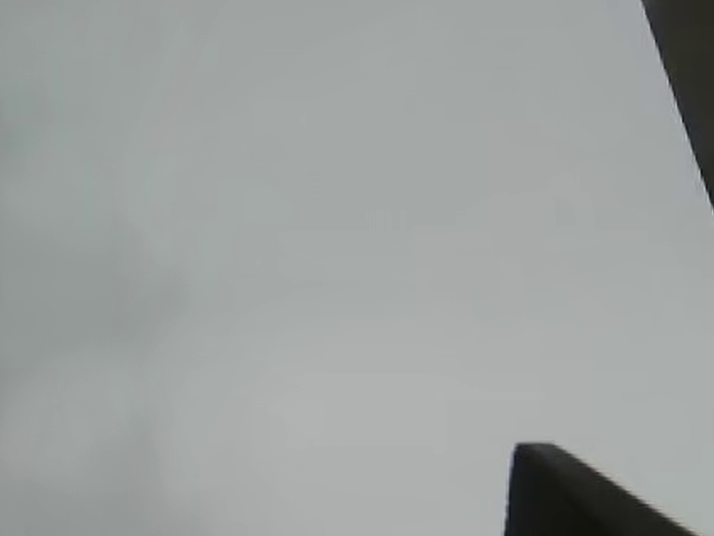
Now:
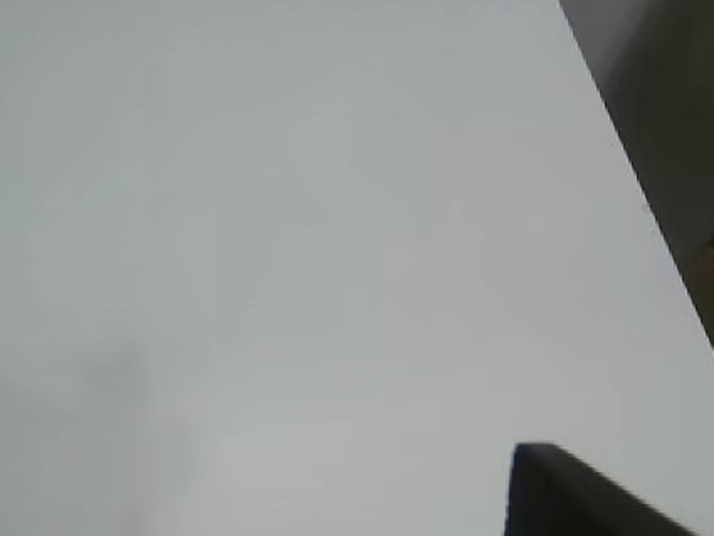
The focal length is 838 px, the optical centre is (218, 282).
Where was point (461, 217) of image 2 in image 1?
[491, 177]
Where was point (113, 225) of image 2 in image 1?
[156, 192]
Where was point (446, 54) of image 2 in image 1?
out of view
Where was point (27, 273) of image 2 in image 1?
[78, 241]
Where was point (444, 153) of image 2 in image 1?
[478, 108]
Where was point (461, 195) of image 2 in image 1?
[492, 154]
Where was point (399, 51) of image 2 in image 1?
out of view
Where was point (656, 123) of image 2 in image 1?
[705, 26]
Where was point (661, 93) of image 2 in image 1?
out of view
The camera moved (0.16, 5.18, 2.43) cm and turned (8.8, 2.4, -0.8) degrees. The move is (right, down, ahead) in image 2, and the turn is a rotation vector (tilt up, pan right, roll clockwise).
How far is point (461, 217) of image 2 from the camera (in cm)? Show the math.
In image 1: (491, 177)
Lens distortion: small
Corrected for the turn = (491, 177) rotated by (-8.8, -2.4, 0.8) degrees = (451, 310)
Shift in y = 310 − 217 = 93 px
Pixels from centre = 310 − 282 = 28 px
Depth = (focal length × move down − pixels from centre × move ahead) ÷ shift = (838 × 5.18 − 28 × 2.43) ÷ 93 = (4340.84 − 68.04) ÷ 93 = 4272.8 ÷ 93 = 45.9 cm
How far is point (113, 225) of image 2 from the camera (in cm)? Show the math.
In image 1: (156, 192)
Lens distortion: small
Corrected for the turn = (156, 192) rotated by (-8.8, -2.4, 0.8) degrees = (121, 320)
Shift in y = 320 − 225 = 95 px
Pixels from centre = 320 − 282 = 38 px
Depth = (focal length × move down − pixels from centre × move ahead) ÷ shift = (838 × 5.18 − 38 × 2.43) ÷ 95 = (4340.84 − 92.34) ÷ 95 = 4248.5 ÷ 95 = 44.7 cm
